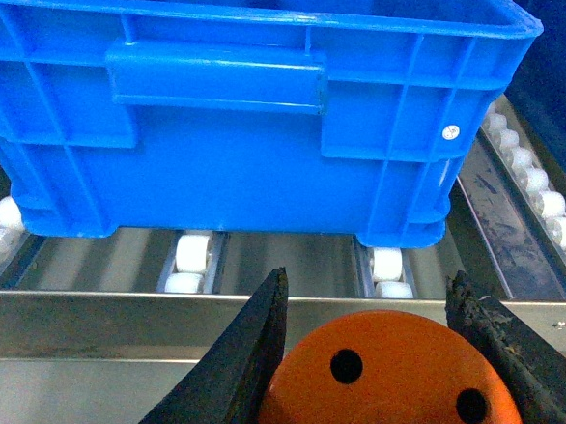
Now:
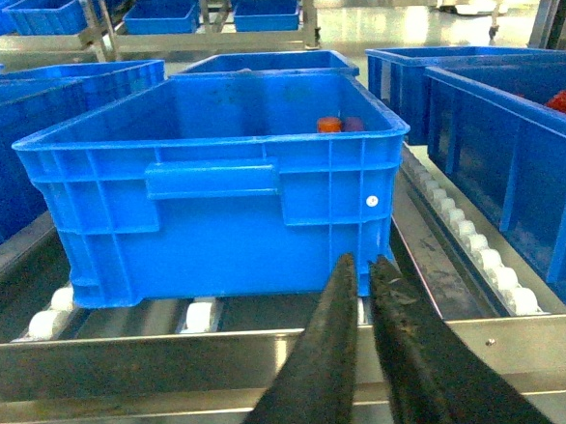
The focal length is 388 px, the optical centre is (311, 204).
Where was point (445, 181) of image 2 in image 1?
hidden
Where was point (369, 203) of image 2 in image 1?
[446, 135]
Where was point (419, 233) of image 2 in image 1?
[475, 165]
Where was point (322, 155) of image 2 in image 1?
[398, 58]
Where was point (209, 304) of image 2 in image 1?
[205, 238]
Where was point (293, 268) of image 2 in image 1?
[321, 210]
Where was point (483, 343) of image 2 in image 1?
[551, 325]
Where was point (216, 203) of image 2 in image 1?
[223, 114]
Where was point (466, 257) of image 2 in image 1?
[520, 196]
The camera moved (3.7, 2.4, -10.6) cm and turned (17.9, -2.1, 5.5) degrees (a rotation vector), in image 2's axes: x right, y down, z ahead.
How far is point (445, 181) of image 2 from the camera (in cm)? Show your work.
Same point in image 1: hidden, so can't triangulate
Estimated depth ≈ 70.8 cm
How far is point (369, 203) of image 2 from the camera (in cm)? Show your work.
Same point in image 1: (446, 135)
Lens distortion: small
Without the rotation = (446, 135) rotated by (-17.9, 2.1, -5.5) degrees = (459, 244)
Disparity in x = 459 − 369 = 90 px
Pixels from centre = 459 − 311 = 148 px
Depth = (focal length × move right − pixels from centre × move ahead) / disparity = (388 × 3.7 − 148 × (-10.6)) / 90 = (1435.6 − (-1568.8)) / 90 = 3004.4 / 90 = 33.4 cm
